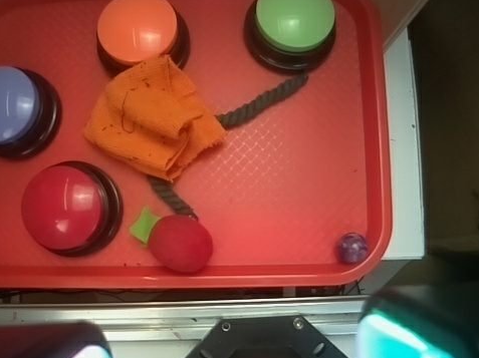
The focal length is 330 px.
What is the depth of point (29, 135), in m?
0.29
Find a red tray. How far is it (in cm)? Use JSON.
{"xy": [313, 160], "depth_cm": 30.5}
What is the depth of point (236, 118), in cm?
29.8
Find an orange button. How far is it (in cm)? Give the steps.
Position in the image: (138, 27)
Edge pixels: (98, 40), (174, 12)
Apparent size = √((174 − 98)² + (40 − 12)²) = 81 px
Physical size ≈ 7.2 cm
Depth = focal length × physical size / apparent size = 330 × 7.2 / 81 = 29.3 cm
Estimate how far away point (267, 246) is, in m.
0.30
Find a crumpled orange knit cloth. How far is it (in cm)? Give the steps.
Position in the image: (154, 120)
Edge pixels: (115, 77), (183, 169)
Apparent size = √((183 − 115)² + (169 − 77)²) = 114 px
Physical size ≈ 9.3 cm
Depth = focal length × physical size / apparent size = 330 × 9.3 / 114 = 26.9 cm
